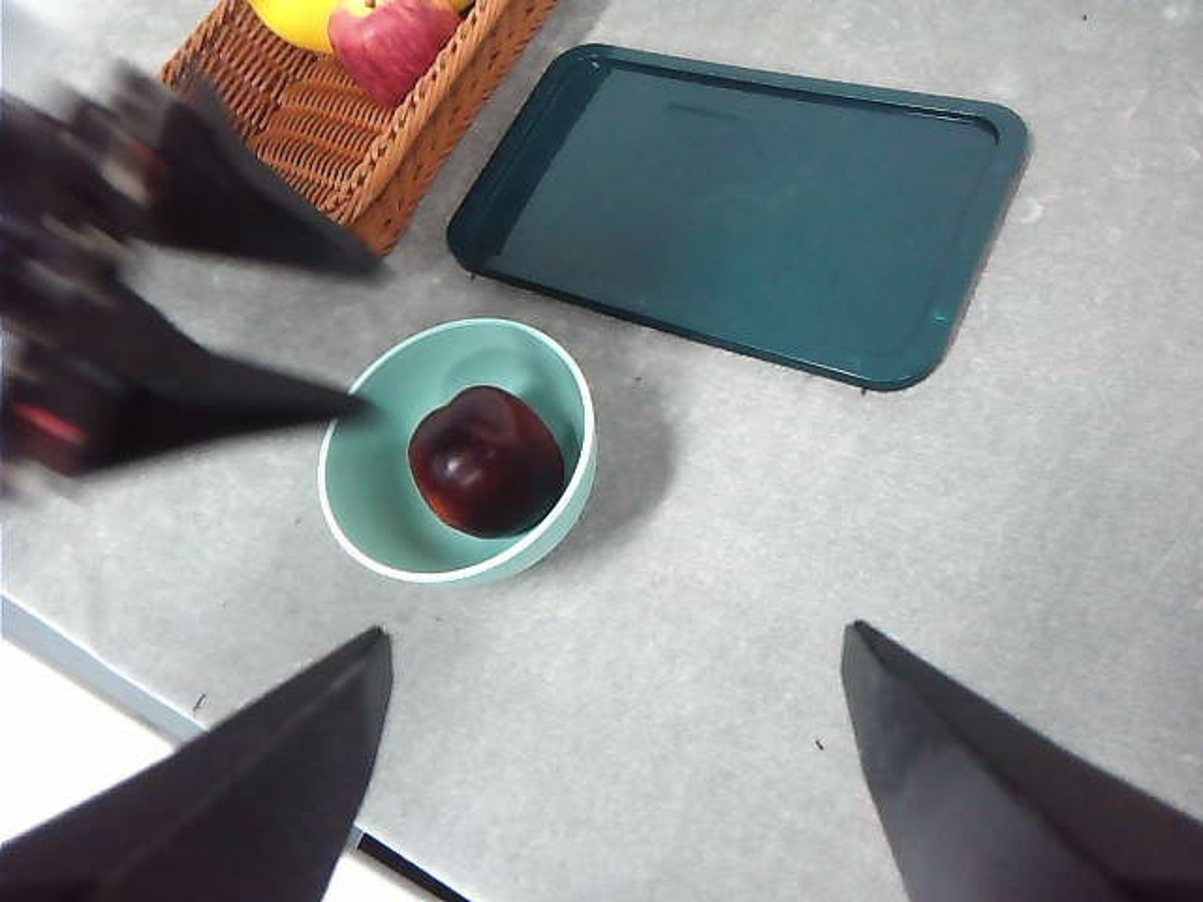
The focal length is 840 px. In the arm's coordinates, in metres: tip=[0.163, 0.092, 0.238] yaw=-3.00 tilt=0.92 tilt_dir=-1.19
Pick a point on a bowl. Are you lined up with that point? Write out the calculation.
Bowl: at (376, 506)
Spot straight below the gripper: (790, 818)
Gap right in the image ≈ -0.154 m
Gap up in the image ≈ 0.118 m
Image right, in the arm's axes = (cos(yaw), sin(yaw)) = (cos(-3.00), sin(-3.00)) = (-0.990, -0.141)
Image up, in the arm's axes = (-sin(yaw), cos(yaw)) = (0.141, -0.990)
Move = gap right * image right + gap up * image up = -0.154 * (-0.990, -0.141) + 0.118 * (0.141, -0.990) = (0.169, -0.095) m
Goal = tip + move = (0.163, 0.092) + (0.169, -0.095) = (0.332, -0.003) m
Length of the move = sqrt(0.169^2 + (-0.095)^2) = 0.194 m
Lined up (within 0.02 m)? 0.194 >= 0.02, so no
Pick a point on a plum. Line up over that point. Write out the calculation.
Plum: at (487, 461)
Spot straight below the gripper: (790, 818)
Gap right in the image ≈ -0.098 m
Gap up in the image ≈ 0.124 m
Image right, in the arm's axes = (cos(yaw), sin(yaw)) = (cos(-3.00), sin(-3.00)) = (-0.990, -0.141)
Image up, in the arm's axes = (-sin(yaw), cos(yaw)) = (0.141, -0.990)
Move = gap right * image right + gap up * image up = -0.098 * (-0.990, -0.141) + 0.124 * (0.141, -0.990) = (0.115, -0.109) m
Goal = tip + move = (0.163, 0.092) + (0.115, -0.109) = (0.278, -0.017) m
Length of the move = sqrt(0.115^2 + (-0.109)^2) = 0.158 m
Already lined up (within 0.02 m)? 0.158 >= 0.02, so no
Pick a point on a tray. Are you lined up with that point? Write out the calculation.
Tray: at (754, 205)
Spot straight below the gripper: (790, 818)
Gap right in the image ≈ 0.010 m, ignoring height (the point only appears left of the landing spot because of the viewpoint)
Gap up in the image ≈ 0.280 m
Image right, in the arm's axes = (cos(yaw), sin(yaw)) = (cos(-3.00), sin(-3.00)) = (-0.990, -0.141)
Image up, in the arm's axes = (-sin(yaw), cos(yaw)) = (0.141, -0.990)
Move = gap right * image right + gap up * image up = 0.010 * (-0.990, -0.141) + 0.280 * (0.141, -0.990) = (0.030, -0.279) m
Goal = tip + move = (0.163, 0.092) + (0.030, -0.279) = (0.193, -0.187) m
Length of the move = sqrt(0.030^2 + (-0.279)^2) = 0.281 m
Lined up (within 0.02 m)? 0.281 >= 0.02, so no
